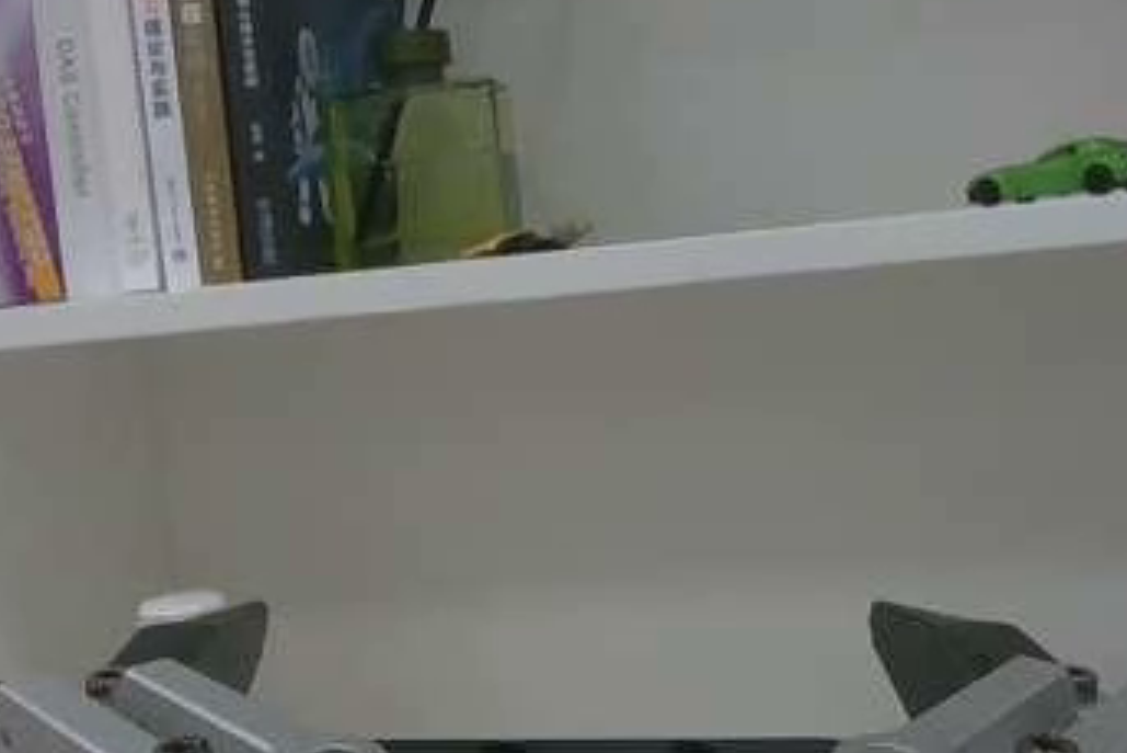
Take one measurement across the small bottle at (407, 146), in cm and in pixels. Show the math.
Real size ≈ 9.3 cm
Endpoints: (327, 154), (510, 138)
Size in pixels = sqrt((510 - 327)^2 + (154 - 138)^2) = 184 px
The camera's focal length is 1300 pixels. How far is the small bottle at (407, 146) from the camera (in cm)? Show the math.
Distance = focal length * real size / size in pixels = 1300 * 9.3 / 184 = 65.7 cm
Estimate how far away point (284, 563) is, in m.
0.799
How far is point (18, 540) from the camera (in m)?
0.636
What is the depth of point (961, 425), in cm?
73.1
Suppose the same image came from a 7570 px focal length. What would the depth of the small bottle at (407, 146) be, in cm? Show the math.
Distance = focal length * real size / size in pixels = 7570 * 9.3 / 184 = 382.6 cm
